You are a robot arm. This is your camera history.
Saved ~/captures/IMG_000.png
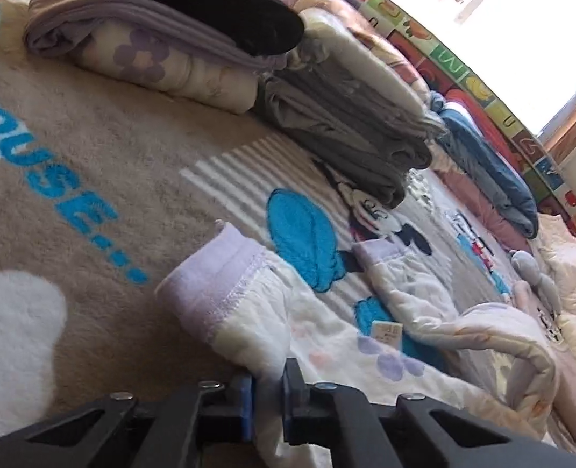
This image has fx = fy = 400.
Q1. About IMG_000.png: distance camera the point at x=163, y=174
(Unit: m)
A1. 0.249 m

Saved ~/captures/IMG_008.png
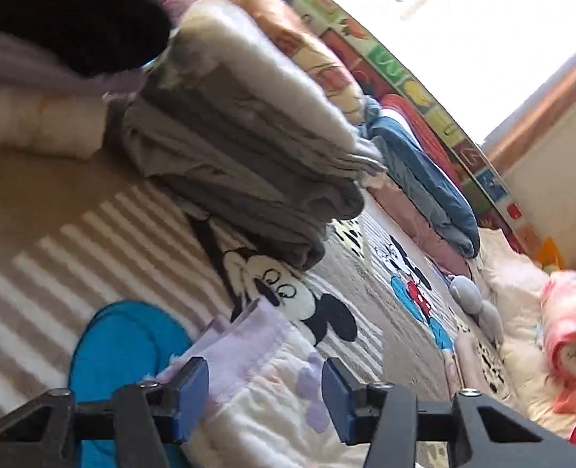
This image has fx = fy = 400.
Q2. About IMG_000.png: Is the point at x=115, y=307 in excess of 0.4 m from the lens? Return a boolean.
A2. false

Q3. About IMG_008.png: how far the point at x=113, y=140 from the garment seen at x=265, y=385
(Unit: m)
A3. 0.233 m

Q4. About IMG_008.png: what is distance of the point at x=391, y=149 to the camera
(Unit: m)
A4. 1.139 m

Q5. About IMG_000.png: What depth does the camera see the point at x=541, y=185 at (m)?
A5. 1.544 m

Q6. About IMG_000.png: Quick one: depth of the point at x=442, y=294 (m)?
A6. 0.361 m

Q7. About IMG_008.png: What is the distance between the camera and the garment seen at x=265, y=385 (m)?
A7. 0.179 m

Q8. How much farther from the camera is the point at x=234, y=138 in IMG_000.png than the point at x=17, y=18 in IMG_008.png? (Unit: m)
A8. 0.208 m

